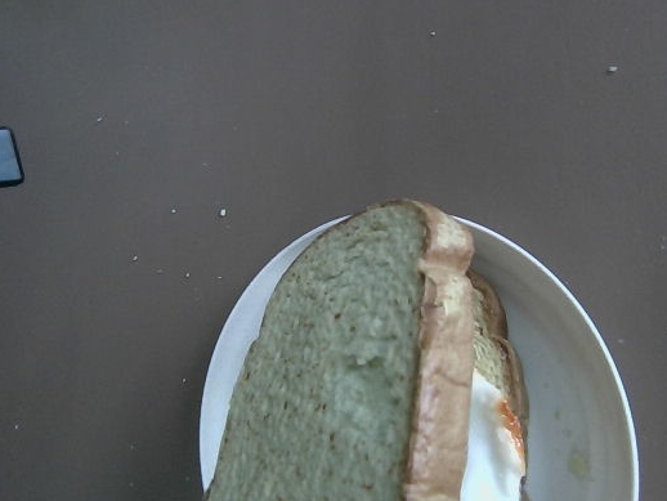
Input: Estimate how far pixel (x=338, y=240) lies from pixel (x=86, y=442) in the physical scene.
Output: 10.8 inches or so.
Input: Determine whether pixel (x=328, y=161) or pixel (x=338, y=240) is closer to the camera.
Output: The closer one is pixel (x=338, y=240).
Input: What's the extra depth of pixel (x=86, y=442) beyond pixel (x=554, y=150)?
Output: About 4.8 inches further away.
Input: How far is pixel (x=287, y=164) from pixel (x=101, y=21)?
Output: Around 8.7 inches.
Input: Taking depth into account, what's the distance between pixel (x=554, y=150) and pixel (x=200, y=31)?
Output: Looks like 9.7 inches.
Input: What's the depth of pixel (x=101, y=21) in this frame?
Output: Looks like 17.8 inches.
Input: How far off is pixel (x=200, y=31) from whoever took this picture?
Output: The depth is 15.5 inches.
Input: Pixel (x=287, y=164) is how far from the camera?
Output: Close to 13.4 inches.
